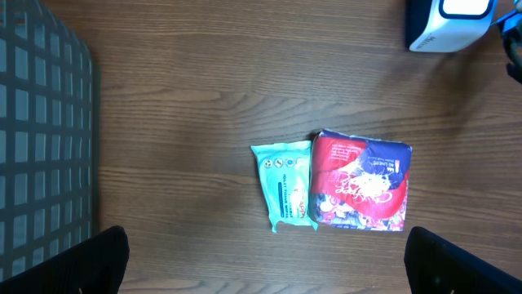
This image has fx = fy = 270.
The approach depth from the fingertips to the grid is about 0.198 m.
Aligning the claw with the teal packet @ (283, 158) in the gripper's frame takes 0.030 m to the right and 0.107 m down.
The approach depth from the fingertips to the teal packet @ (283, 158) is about 0.261 m.
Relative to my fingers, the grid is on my left.
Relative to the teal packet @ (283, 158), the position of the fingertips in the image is lower.
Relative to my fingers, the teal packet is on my right.
